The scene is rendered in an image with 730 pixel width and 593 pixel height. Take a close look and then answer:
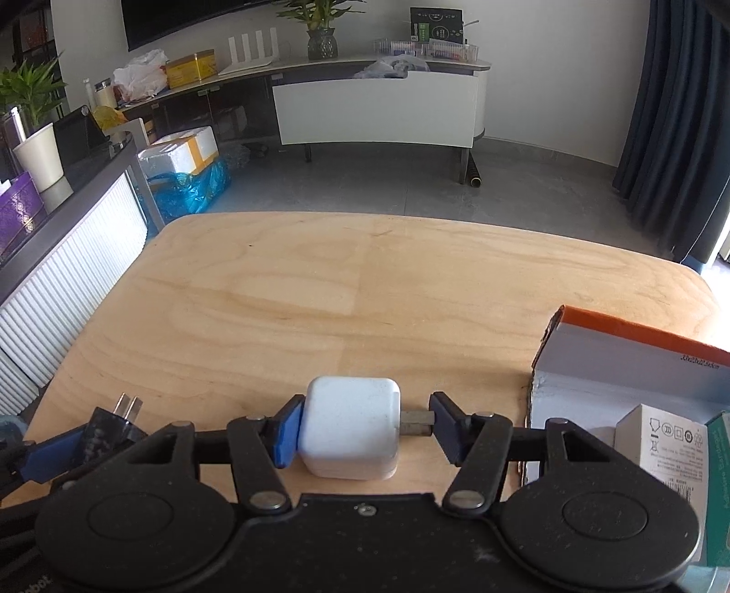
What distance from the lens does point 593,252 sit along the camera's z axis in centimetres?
23.3

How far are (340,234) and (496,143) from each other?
1.27m

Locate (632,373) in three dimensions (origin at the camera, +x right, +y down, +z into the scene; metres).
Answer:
(0.140, 0.028, 0.138)

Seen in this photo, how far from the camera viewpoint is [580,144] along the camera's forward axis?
1091mm

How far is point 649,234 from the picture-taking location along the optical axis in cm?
87.4

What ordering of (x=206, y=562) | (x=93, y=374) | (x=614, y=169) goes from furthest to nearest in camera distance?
(x=614, y=169)
(x=93, y=374)
(x=206, y=562)

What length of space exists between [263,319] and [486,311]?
13.5cm

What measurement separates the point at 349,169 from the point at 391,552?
4.048 ft

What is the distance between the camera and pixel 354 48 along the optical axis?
0.95m

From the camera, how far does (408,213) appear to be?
36.91 inches

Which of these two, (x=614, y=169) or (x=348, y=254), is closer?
(x=348, y=254)

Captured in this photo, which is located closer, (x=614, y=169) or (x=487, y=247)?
(x=487, y=247)

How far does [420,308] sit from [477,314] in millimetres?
34

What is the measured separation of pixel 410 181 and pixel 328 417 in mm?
1086

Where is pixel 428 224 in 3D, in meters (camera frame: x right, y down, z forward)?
(0.048, -0.075, 0.255)

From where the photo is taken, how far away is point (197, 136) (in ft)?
2.94

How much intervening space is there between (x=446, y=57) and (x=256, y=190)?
78.8 cm

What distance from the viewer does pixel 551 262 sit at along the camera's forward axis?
0.737 feet

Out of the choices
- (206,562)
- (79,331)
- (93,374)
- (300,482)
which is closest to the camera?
(206,562)

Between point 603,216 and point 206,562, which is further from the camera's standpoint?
point 603,216

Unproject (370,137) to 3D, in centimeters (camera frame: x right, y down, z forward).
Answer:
(0.9, -54.0, 89.9)

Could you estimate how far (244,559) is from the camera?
0.133 ft

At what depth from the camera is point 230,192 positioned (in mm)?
1092
